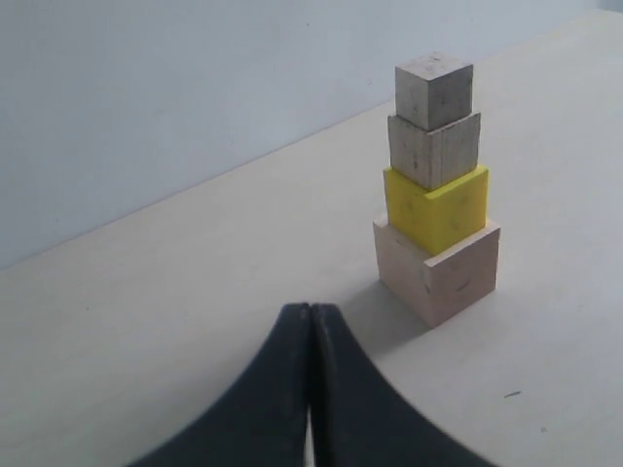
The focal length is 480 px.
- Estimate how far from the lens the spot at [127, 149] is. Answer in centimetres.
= 56.8
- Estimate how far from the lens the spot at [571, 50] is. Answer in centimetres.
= 77.9
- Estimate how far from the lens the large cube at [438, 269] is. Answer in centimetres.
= 36.4
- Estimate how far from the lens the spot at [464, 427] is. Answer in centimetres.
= 33.8
